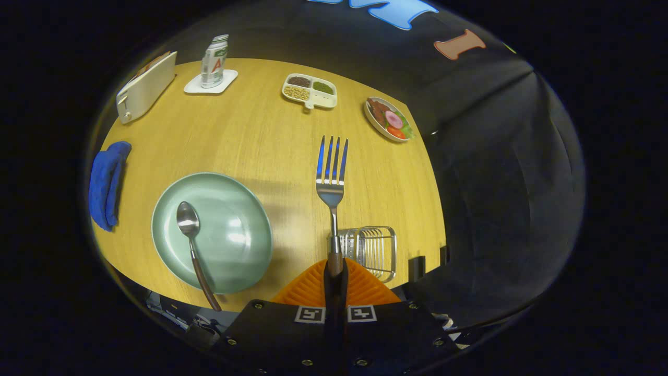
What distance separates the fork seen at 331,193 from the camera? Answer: About 13.8 centimeters from the camera.
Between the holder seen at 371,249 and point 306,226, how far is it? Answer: It's about 14.7 centimeters.
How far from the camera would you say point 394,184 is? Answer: 44.5 centimeters or so.
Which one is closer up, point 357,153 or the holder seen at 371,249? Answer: That's the holder seen at 371,249.
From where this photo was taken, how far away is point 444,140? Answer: Looks like 77.2 centimeters.
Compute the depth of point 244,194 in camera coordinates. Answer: It's 22.7 centimeters away.
